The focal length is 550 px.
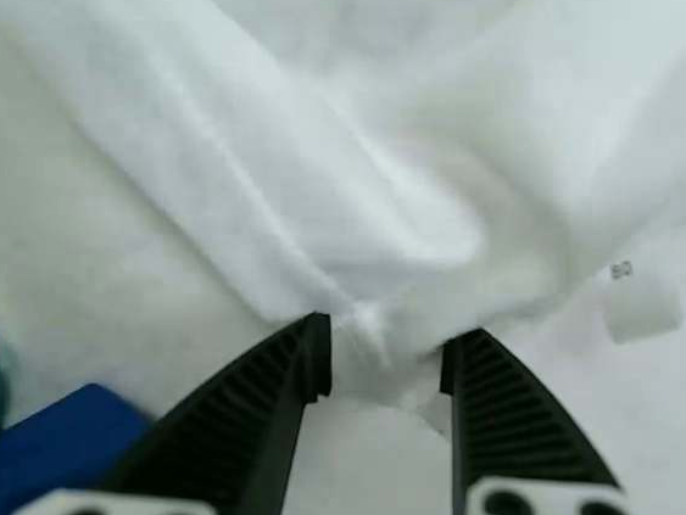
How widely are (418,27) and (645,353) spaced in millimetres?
92

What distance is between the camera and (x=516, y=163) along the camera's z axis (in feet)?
0.44

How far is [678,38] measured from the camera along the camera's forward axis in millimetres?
111

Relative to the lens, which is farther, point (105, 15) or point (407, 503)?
point (407, 503)

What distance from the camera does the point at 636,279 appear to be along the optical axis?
0.13m

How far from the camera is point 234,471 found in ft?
0.32

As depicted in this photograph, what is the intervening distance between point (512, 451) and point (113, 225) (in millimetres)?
102

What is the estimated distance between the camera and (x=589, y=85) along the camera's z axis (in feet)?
0.39

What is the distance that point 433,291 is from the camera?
14.2 centimetres

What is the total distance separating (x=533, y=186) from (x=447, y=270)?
0.096 ft

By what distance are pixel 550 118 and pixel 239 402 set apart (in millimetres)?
94

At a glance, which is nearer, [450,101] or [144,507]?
[144,507]

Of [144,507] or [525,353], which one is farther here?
[525,353]

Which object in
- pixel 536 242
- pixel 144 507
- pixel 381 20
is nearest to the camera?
pixel 144 507

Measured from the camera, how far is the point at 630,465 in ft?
0.46

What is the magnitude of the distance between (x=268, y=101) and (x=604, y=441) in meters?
0.12

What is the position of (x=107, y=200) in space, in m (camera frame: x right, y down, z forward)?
(-0.056, -0.014, 0.132)

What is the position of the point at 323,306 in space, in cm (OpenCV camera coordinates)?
(-0.5, 1.3, 14.9)

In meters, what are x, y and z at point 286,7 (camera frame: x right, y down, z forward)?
(-0.011, -0.051, 0.114)

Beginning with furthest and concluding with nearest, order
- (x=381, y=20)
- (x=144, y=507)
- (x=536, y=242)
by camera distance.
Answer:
1. (x=536, y=242)
2. (x=381, y=20)
3. (x=144, y=507)

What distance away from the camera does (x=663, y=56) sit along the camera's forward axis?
0.11 meters

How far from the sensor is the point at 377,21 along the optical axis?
0.11 m

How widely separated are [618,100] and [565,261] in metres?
0.04
